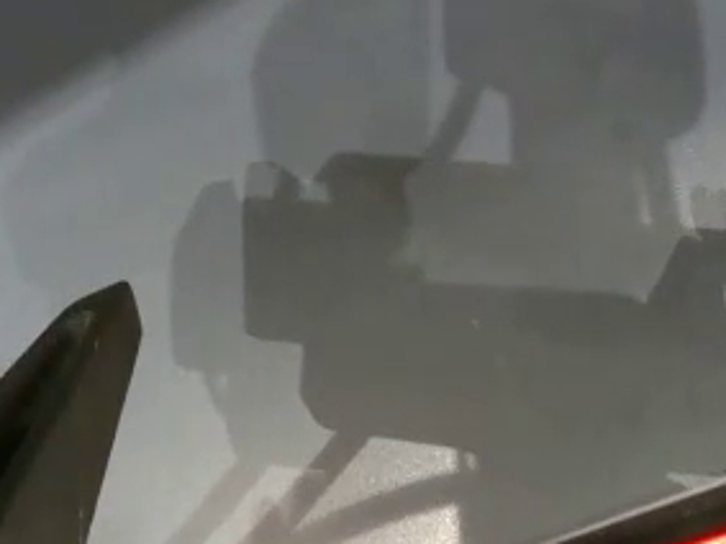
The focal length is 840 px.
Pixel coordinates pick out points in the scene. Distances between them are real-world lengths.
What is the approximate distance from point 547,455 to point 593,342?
2.4 centimetres

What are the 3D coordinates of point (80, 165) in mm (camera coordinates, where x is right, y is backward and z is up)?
(-62, -192, 23)

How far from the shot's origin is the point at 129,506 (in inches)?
7.39

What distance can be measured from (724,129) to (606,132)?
0.068 feet

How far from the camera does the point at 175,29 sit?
185 mm

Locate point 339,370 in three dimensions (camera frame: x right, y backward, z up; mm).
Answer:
(-4, -174, -21)

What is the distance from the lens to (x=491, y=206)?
165 millimetres

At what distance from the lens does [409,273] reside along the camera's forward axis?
170 mm

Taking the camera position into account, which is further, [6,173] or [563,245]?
[6,173]

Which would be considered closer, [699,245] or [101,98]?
[699,245]

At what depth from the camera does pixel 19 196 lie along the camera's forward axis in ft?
0.645

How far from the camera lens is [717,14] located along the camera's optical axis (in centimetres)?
15.1

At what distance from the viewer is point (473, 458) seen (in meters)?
0.166

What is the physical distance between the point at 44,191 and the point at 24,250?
1.4 cm

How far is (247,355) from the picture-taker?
0.591 ft

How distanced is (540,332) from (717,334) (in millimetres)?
33

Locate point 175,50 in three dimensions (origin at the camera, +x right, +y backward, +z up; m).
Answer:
(-0.039, -0.185, 0.046)

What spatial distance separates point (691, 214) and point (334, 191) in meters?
0.070

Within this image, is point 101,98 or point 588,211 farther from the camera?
point 101,98

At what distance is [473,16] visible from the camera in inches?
6.55
